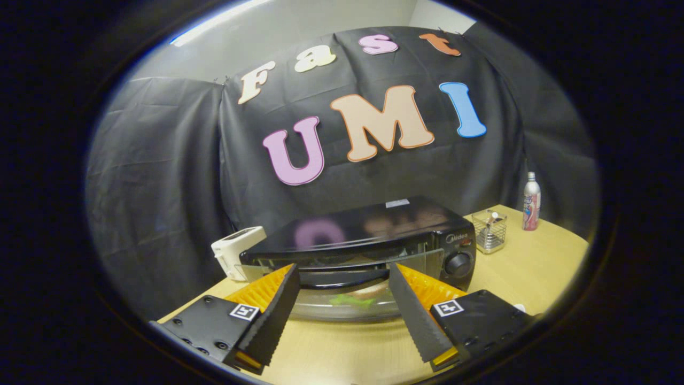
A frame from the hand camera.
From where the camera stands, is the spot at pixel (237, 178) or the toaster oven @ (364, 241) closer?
the toaster oven @ (364, 241)
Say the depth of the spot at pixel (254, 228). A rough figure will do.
653 mm
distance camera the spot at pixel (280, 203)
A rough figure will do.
751 mm
